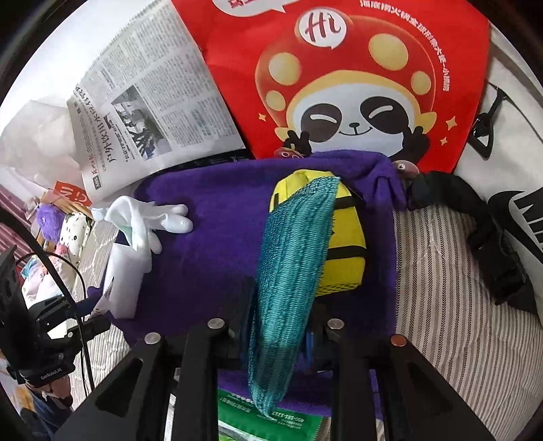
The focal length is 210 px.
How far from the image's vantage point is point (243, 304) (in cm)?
9.2

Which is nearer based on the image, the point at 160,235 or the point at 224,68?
the point at 224,68

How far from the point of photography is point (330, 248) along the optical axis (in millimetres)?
154

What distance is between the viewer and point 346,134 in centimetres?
16.0

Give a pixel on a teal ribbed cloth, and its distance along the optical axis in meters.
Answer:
(291, 271), 0.075 meters

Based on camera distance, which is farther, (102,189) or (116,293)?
(102,189)

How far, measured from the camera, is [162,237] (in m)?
0.241

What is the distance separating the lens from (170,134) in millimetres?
205

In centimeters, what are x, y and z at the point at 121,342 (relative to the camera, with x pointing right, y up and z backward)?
(-21.4, -15.5, -19.9)

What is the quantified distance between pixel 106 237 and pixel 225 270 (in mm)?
314

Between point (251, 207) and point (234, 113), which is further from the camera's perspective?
point (251, 207)

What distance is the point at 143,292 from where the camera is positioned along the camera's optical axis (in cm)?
21.6

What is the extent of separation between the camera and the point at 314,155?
0.617 feet

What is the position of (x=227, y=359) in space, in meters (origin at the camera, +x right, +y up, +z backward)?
(-0.017, -0.047, -0.064)

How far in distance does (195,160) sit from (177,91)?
95 millimetres

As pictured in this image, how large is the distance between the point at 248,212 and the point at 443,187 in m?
0.207

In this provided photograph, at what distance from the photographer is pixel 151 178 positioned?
0.263m

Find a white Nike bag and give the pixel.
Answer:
(519, 169)

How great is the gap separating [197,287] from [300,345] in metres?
0.155

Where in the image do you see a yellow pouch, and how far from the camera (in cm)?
(345, 251), 15.2 cm
